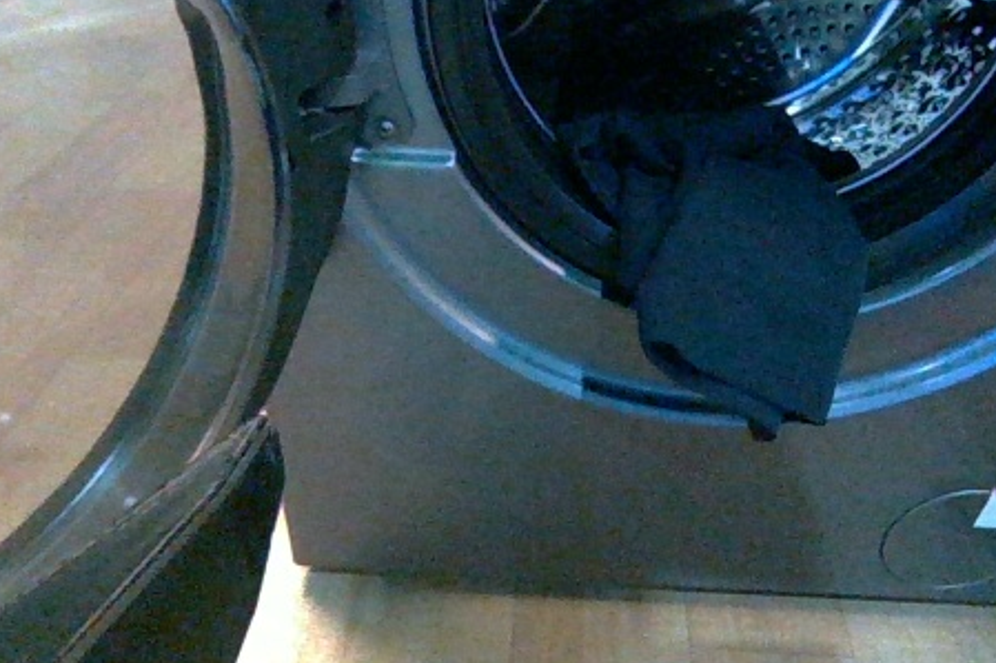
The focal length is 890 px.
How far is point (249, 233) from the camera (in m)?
0.37
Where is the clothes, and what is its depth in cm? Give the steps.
Pixel: (742, 284)
Opposite edges: (632, 296), (851, 215)
Apparent span = sqrt((851 - 632)^2 + (296 - 215)^2) = 233 px
Actual span: about 14.7 cm
Distance = focal length * actual span / apparent span = 890 * 14.7 / 233 = 56.2 cm
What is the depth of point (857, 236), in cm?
53.8
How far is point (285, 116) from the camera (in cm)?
36.5
